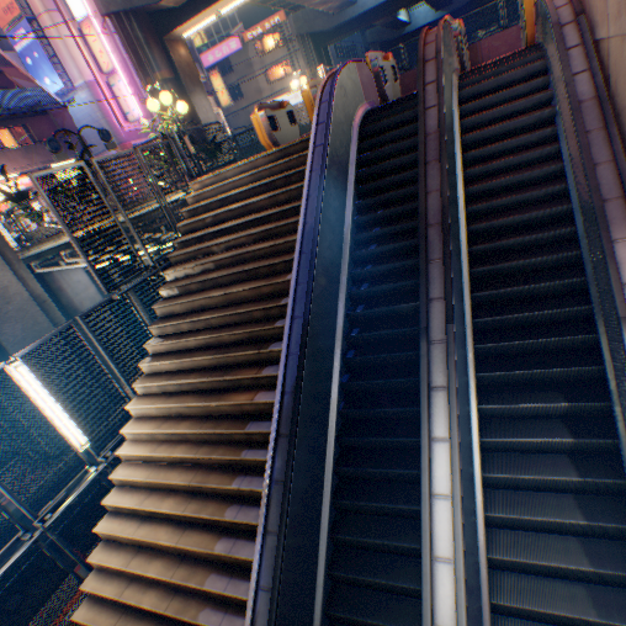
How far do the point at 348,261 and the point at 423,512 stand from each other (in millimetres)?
4235

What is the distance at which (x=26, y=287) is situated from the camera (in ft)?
44.0

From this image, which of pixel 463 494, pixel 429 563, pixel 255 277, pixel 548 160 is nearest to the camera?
pixel 429 563

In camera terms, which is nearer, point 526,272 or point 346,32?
point 526,272

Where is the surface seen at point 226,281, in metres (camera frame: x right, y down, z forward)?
(-1.72, -0.61, 8.01)

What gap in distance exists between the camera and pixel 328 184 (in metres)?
6.75

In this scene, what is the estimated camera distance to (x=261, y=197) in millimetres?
8387

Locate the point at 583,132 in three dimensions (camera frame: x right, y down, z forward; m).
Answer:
(3.35, -2.22, 4.86)

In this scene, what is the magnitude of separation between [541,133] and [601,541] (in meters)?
5.78

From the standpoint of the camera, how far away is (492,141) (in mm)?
6726

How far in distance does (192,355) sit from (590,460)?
20.9 ft

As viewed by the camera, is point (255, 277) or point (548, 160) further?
point (255, 277)

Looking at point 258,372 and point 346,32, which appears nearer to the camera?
point 258,372

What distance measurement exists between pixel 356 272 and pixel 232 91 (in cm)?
5624

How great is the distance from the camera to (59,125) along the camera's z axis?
28.3m

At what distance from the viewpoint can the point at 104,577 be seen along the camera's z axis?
21.3 feet

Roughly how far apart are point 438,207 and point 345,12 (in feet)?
122

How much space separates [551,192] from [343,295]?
3461 millimetres

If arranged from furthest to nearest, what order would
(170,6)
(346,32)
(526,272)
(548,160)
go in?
(346,32)
(170,6)
(548,160)
(526,272)

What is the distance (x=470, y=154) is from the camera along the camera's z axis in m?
6.78

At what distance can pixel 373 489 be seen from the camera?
17.2 feet

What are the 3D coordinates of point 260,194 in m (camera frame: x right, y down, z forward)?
(-1.12, -2.56, 8.78)

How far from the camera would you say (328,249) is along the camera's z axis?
640 cm
